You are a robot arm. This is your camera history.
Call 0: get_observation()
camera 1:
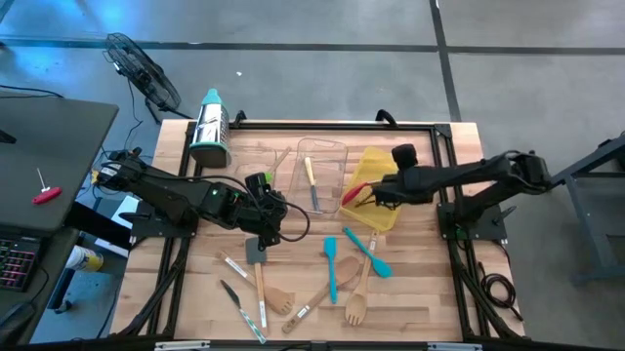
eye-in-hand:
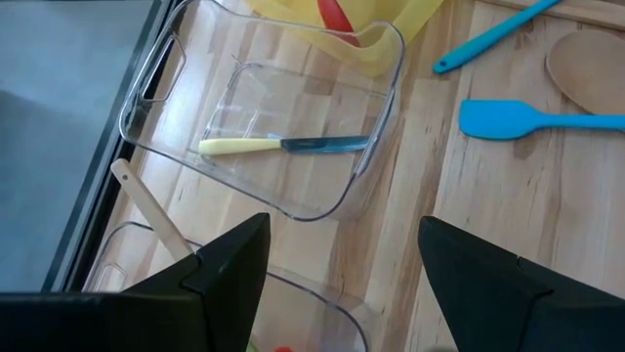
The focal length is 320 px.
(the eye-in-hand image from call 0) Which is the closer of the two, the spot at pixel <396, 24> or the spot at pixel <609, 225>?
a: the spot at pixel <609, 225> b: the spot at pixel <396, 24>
a
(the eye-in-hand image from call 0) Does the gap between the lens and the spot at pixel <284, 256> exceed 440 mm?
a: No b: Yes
a
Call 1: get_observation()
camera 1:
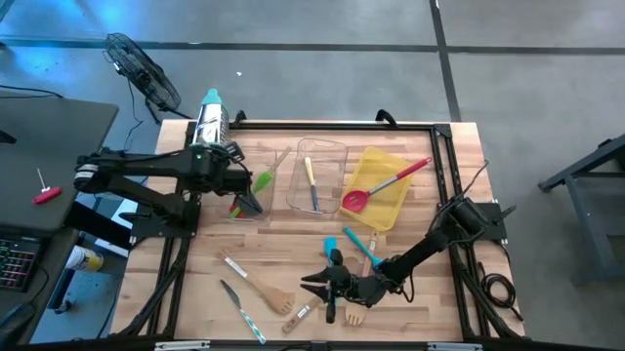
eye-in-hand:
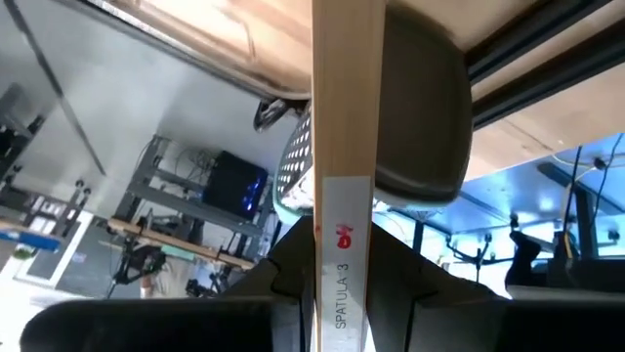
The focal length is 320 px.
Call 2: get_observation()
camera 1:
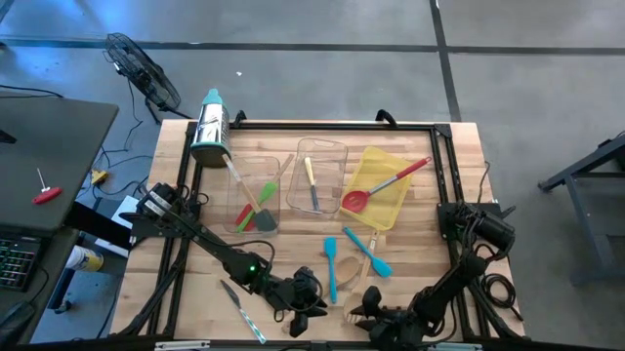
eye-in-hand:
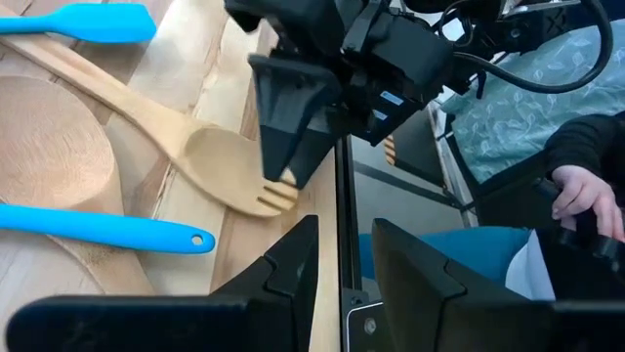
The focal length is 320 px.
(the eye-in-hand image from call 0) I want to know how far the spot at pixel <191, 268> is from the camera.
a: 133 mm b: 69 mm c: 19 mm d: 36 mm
b
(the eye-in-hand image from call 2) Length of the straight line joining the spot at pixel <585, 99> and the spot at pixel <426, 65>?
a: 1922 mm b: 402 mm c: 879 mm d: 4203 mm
a
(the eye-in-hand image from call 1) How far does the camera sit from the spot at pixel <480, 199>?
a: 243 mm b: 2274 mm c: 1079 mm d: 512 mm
b
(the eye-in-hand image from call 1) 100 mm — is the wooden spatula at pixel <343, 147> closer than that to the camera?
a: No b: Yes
b
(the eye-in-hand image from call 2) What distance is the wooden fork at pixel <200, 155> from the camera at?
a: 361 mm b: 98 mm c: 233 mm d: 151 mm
c
